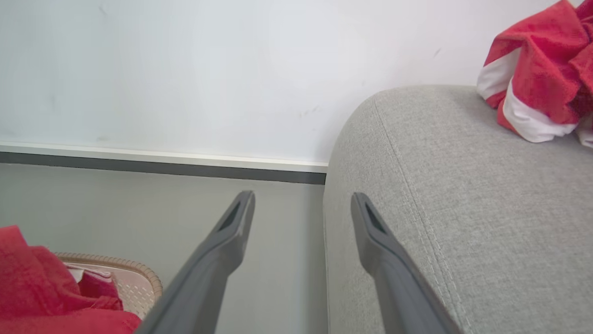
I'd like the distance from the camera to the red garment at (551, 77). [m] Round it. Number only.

0.17

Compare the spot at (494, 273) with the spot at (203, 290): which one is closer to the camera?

spot at (203, 290)

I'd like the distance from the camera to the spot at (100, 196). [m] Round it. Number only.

0.58

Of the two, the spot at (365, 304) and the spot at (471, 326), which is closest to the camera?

spot at (471, 326)

